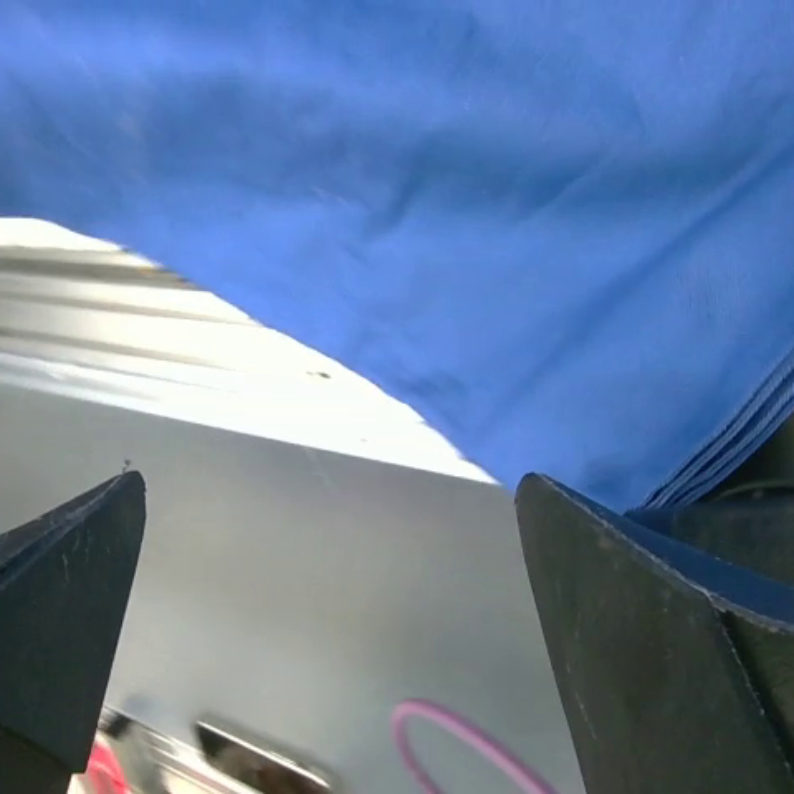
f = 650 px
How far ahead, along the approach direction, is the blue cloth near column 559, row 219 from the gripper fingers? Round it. Roughly 13 cm.
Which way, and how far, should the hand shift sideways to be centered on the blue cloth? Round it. Around 9 cm to the right.
